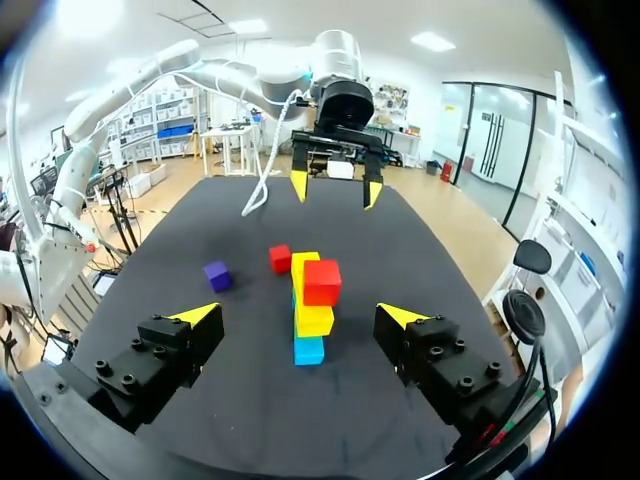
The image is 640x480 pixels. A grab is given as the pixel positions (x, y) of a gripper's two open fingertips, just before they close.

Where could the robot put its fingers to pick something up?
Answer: [[203, 286], [233, 273]]

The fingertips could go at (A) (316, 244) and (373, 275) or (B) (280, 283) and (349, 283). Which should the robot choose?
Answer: B

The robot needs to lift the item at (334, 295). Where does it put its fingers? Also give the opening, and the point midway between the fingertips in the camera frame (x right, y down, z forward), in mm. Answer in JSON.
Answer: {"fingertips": [[282, 284], [345, 279]], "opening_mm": 64, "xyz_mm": [8, 49, 206]}

